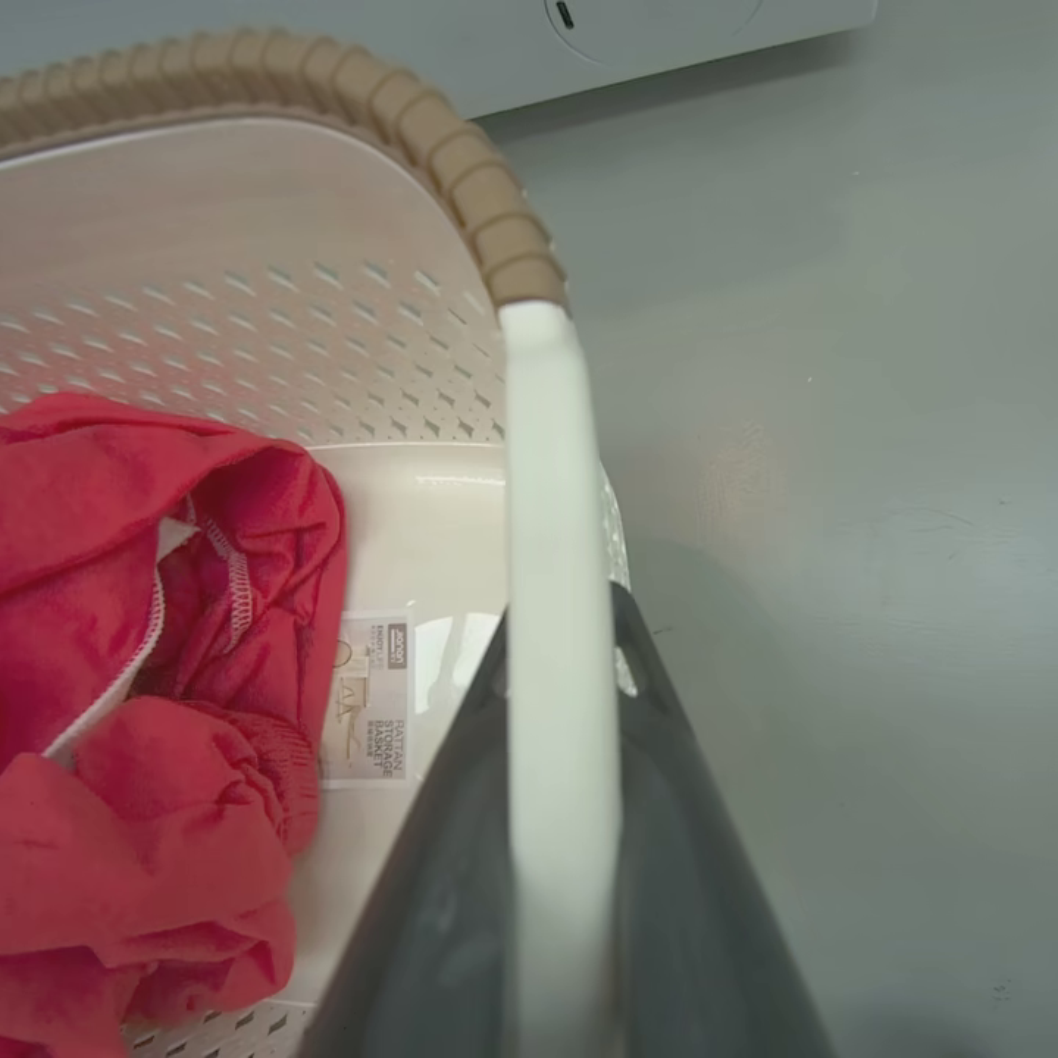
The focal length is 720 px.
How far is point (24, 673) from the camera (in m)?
0.181
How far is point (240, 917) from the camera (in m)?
0.184
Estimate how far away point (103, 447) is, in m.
0.190
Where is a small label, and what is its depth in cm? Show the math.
Pixel: (371, 697)
Endpoints: (364, 778), (374, 617)
Apparent span = √((374 − 364)² + (778 − 617)²) = 161 px
Physical span ≈ 4.9 cm
Depth = focal length × physical span ÷ apparent span = 720 × 4.9 ÷ 161 = 21.9 cm
